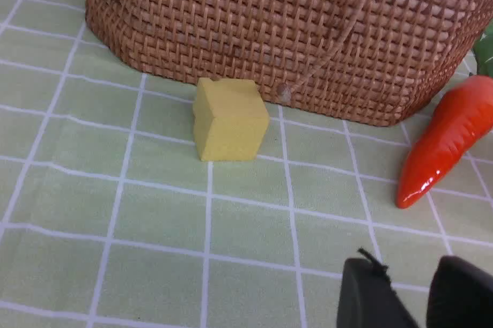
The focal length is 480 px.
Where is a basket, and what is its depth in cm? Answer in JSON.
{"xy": [348, 41], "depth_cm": 28.3}
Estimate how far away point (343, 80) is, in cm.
30.3
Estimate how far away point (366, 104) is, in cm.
31.8
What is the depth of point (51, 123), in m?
0.272
